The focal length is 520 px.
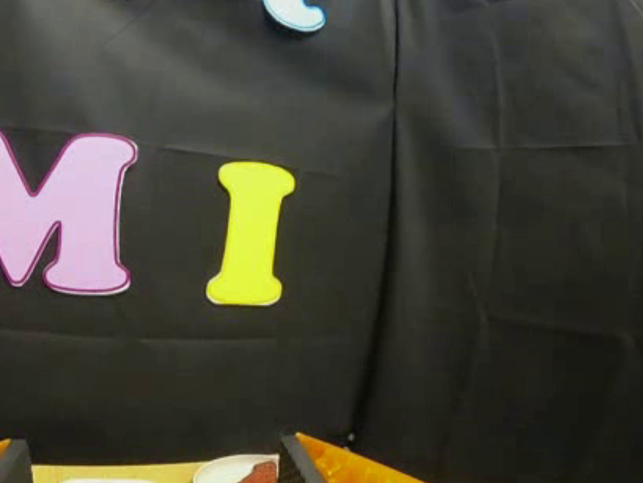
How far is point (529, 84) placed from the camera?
1045 mm

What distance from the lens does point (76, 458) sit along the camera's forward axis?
2.588 feet

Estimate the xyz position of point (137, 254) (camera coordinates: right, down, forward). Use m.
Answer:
(-0.327, 0.027, 0.860)

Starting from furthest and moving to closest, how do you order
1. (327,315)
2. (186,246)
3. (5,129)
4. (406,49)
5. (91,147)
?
(406,49) → (327,315) → (186,246) → (91,147) → (5,129)

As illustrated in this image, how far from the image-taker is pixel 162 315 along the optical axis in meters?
0.890

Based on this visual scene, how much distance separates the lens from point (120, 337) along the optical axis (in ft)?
2.762

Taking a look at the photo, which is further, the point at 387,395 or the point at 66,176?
the point at 387,395

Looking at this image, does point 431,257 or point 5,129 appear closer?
point 5,129

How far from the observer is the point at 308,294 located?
108.7 cm

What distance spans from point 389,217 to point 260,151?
38.9cm

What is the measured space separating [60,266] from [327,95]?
722 millimetres

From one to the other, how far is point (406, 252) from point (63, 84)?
0.856 metres

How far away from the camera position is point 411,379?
112.6 cm

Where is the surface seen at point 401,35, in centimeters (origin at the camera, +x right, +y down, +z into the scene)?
(26.0, -62.8, 129.6)

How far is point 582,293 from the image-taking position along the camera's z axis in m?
0.912

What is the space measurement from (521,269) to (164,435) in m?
0.809

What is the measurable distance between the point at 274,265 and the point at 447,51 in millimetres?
763

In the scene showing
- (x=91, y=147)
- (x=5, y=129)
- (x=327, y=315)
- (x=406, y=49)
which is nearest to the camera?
(x=5, y=129)

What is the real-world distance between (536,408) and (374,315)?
1.555 ft

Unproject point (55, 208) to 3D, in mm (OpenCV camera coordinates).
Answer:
(-445, -63, 768)

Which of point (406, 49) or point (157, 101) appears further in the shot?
point (406, 49)

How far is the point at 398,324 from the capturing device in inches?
46.50

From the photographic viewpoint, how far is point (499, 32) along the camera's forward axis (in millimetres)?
1101
